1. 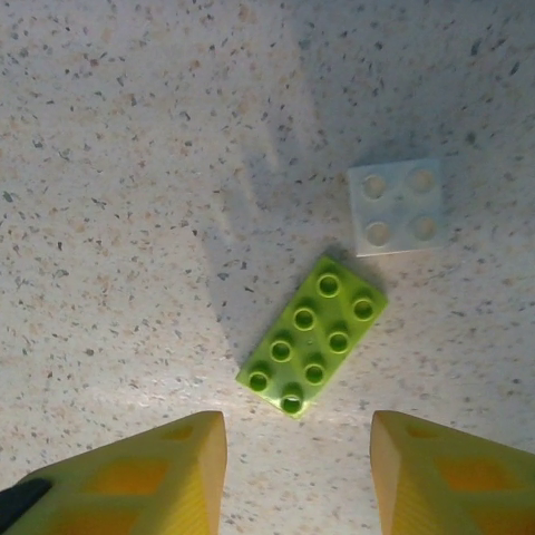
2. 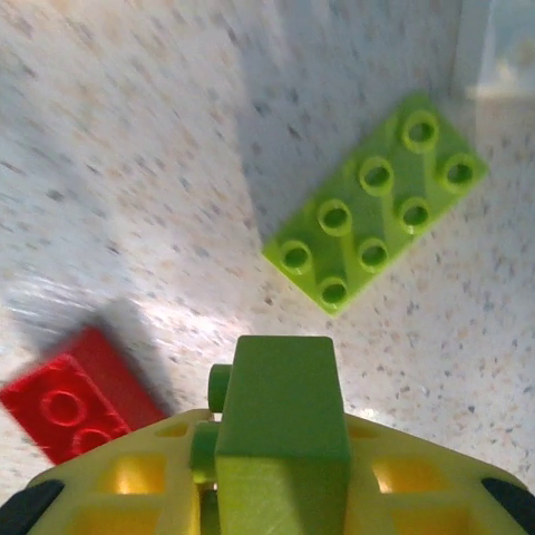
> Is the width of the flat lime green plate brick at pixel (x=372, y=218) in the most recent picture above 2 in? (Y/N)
N.
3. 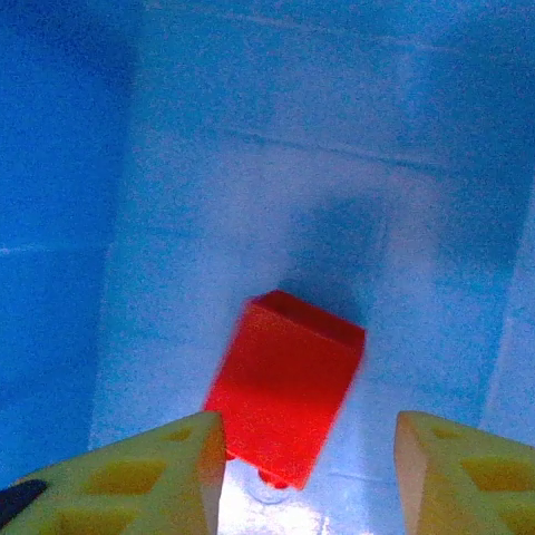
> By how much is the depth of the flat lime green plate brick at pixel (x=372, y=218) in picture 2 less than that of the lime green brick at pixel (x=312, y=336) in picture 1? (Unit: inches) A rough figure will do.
2 in.
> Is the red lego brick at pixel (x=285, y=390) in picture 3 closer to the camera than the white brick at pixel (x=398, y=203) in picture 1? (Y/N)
Y.
